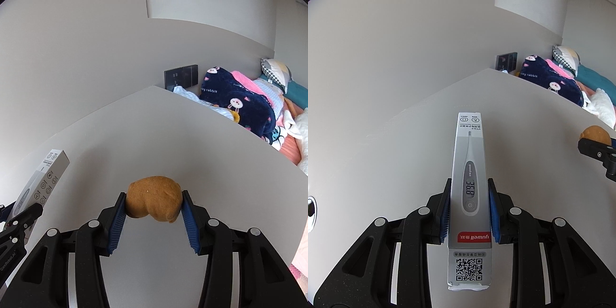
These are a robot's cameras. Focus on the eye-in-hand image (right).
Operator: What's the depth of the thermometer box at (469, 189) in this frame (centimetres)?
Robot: 9.7 centimetres
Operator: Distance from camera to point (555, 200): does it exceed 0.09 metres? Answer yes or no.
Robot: yes
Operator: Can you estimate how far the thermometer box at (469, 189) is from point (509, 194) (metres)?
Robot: 0.080 metres
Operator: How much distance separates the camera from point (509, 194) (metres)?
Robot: 0.157 metres
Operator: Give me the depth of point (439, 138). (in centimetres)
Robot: 21.1 centimetres
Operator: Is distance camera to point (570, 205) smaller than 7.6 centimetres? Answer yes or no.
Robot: no
